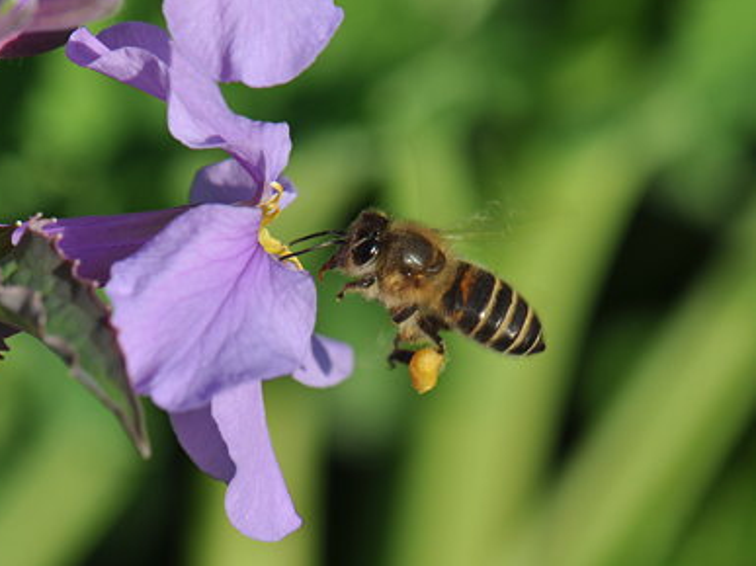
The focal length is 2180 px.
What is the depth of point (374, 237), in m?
0.14
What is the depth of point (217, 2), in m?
0.11
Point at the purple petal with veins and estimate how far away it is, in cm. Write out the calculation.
Position in the image: (184, 96)
Edges: (79, 30), (284, 166)
Span in pixels = sqrt((284 - 79)^2 + (166 - 30)^2) = 246 px
Physical span: about 1.3 cm
Depth = focal length * physical span / span in pixels = 2180 * 1.3 / 246 = 11.5 cm
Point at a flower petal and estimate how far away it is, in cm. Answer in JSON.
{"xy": [210, 309], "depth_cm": 10.6}
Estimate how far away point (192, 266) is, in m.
0.11
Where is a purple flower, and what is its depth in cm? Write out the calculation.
Position in the image: (211, 328)
Edges: (168, 211), (286, 531)
Span in pixels = sqrt((286 - 168)^2 + (531 - 211)^2) = 341 px
Physical span: about 1.7 cm
Depth = focal length * physical span / span in pixels = 2180 * 1.7 / 341 = 10.9 cm
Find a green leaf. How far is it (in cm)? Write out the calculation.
Position in the image: (77, 326)
Edges: (24, 233), (149, 453)
Span in pixels = sqrt((149 - 24)^2 + (453 - 233)^2) = 253 px
Physical span: about 1.1 cm
Depth = focal length * physical span / span in pixels = 2180 * 1.1 / 253 = 9.5 cm
